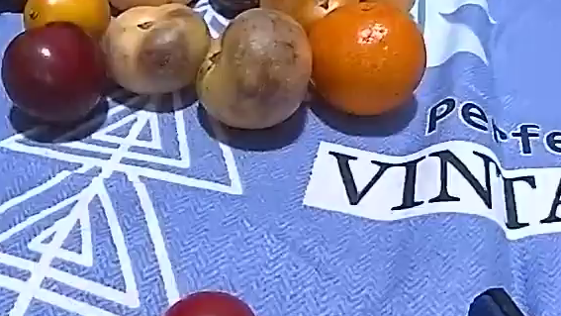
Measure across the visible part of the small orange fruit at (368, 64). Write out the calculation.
Physical size ≈ 4.3 cm
Opposite edges: (364, 2), (372, 115)
Size in the image = sqrt((372 - 364)^2 + (115 - 2)^2) = 113 px
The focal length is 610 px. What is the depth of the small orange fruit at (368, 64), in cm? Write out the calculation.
Distance from the camera = focal length * physical size / size in the image = 610 * 4.3 / 113 = 23.2 cm
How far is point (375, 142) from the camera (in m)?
0.227
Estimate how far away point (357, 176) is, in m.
0.212
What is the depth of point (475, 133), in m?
0.215
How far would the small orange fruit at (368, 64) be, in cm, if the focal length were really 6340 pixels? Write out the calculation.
Distance from the camera = focal length * physical size / size in the image = 6340 * 4.3 / 113 = 241.3 cm
